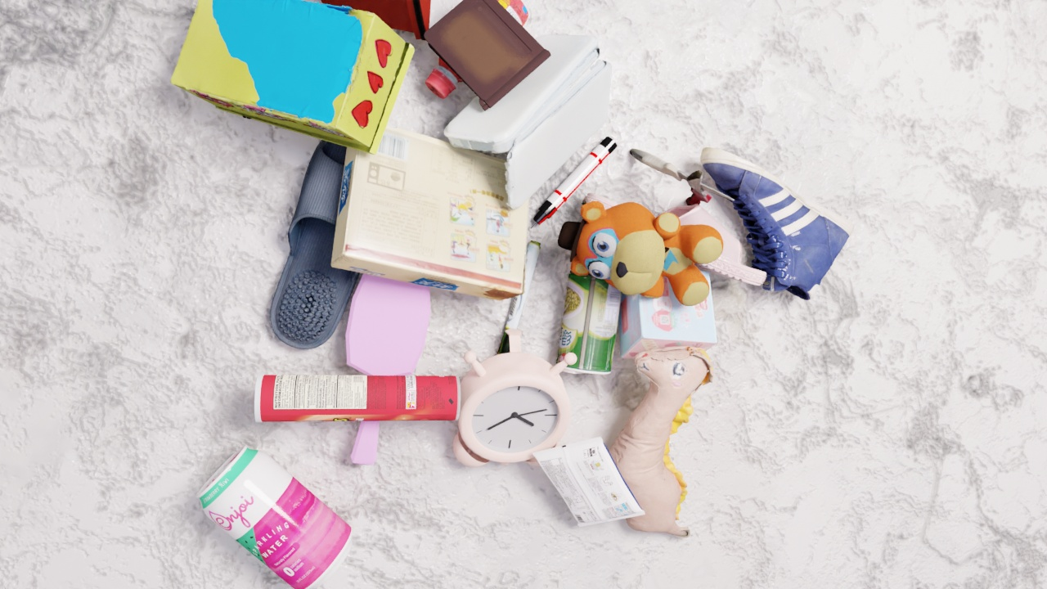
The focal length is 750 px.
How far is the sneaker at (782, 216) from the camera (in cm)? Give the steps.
Edge pixels: (700, 158), (840, 252)
Physical size parallel to the image plane ≈ 21.0 cm
Apparent size = √((840 − 700)² + (252 − 158)²) = 169 px
Distance = focal length × physical size ÷ apparent size = 750 × 21.0 ÷ 169 = 93.2 cm
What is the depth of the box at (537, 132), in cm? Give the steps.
Edge pixels: (473, 150), (593, 38)
Physical size parallel to the image plane ≈ 18.5 cm
Apparent size = √((593 − 473)² + (150 − 38)²) = 164 px
Distance = focal length × physical size ÷ apparent size = 750 × 18.5 ÷ 164 = 84.6 cm
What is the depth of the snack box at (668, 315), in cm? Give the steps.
Edge pixels: (619, 319), (715, 319)
Physical size parallel to the image plane ≈ 11.5 cm
Apparent size = 715 − 619 = 96 px
Distance = focal length × physical size ÷ apparent size = 750 × 11.5 ÷ 96 = 89.8 cm
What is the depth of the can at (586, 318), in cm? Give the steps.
Edge pixels: (596, 278), (582, 373)
Physical size parallel to the image plane ≈ 11.6 cm
Apparent size = √((596 − 582)² + (373 − 278)²) = 96 px
Distance = focal length × physical size ÷ apparent size = 750 × 11.6 ÷ 96 = 90.6 cm
